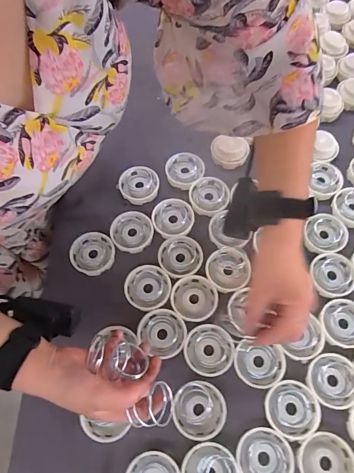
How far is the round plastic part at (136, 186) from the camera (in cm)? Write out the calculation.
Edges: (117, 185), (159, 185)
Real size ~ 6.8 cm
Size in pixels = 159 - 117 = 42 px
Focal length ~ 360 px
Depth = focal length * real size / size in pixels = 360 * 6.8 / 42 = 58.3 cm
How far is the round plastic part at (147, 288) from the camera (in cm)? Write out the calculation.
Edges: (123, 288), (171, 288)
Real size ~ 6.7 cm
Size in pixels = 171 - 123 = 48 px
Depth = focal length * real size / size in pixels = 360 * 6.7 / 48 = 50.2 cm
